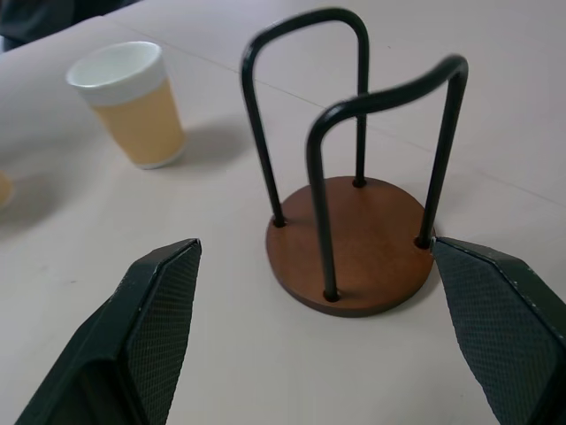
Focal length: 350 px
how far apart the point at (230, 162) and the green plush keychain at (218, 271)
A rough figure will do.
I don't see the green plush keychain anywhere in the frame.

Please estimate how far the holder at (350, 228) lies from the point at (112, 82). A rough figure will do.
20 cm

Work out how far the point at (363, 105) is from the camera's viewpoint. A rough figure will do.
11 cm

